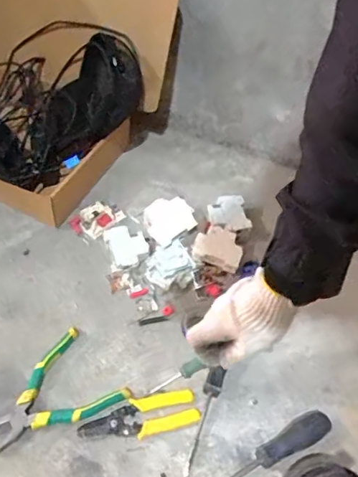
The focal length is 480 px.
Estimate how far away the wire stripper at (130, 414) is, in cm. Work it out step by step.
Edges: (77, 431), (194, 401)
Physical size ≈ 16.6 cm
Size in pixels = √((194 − 77)² + (431 − 401)²) = 121 px
Distance from the camera = focal length × physical size / size in pixels = 480 × 16.6 / 121 = 65.9 cm
